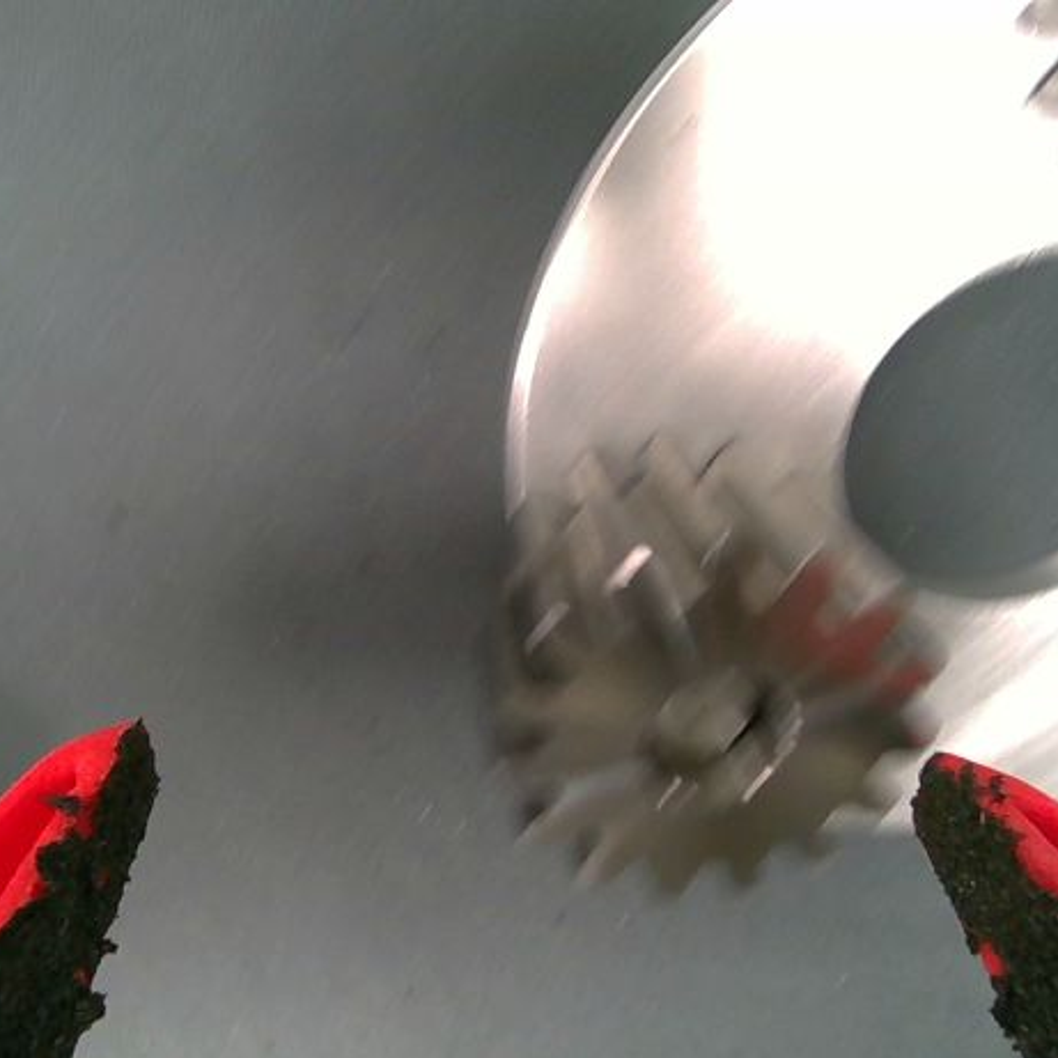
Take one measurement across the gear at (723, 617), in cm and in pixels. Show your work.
True size ≈ 5.5 cm
Edges: (709, 859), (733, 449)
Size in the image = sqrt((733 - 709)^2 + (859 - 449)^2) = 411 px
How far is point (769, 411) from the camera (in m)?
0.122
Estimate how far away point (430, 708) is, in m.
0.146
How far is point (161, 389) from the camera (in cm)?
11.9
